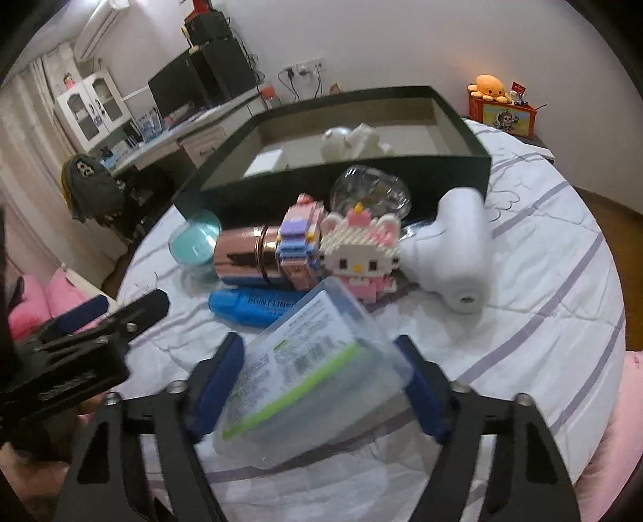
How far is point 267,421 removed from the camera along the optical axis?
0.250 feet

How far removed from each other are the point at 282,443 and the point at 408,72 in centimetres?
144.0

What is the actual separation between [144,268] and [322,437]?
11.00 inches

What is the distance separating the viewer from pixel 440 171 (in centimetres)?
14.1

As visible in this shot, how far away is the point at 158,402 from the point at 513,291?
0.610 ft

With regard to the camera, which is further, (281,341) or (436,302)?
(436,302)

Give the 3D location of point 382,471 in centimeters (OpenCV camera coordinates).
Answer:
(3.1, 9.3, 8.7)

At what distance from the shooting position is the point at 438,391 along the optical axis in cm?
6.9

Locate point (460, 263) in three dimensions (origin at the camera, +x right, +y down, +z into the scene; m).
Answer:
(0.067, -0.006, 0.102)

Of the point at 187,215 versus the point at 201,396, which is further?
the point at 187,215

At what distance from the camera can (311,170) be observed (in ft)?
0.537

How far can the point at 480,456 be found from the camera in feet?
0.244

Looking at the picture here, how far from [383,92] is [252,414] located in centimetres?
38.7

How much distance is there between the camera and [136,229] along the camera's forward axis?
1549 millimetres

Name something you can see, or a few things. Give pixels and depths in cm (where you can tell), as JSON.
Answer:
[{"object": "blue marker", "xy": [257, 307], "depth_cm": 15.5}, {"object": "clear dome", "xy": [370, 193]}, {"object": "white massage gun", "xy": [458, 257], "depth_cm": 10.3}, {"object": "green-and-white label", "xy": [310, 378], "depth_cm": 7.7}, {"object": "rose-gold cylinder", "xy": [245, 257], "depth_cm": 15.4}]

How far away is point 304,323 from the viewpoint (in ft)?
0.340

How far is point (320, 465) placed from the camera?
97 mm

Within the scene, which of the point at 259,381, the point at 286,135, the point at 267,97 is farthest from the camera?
the point at 267,97
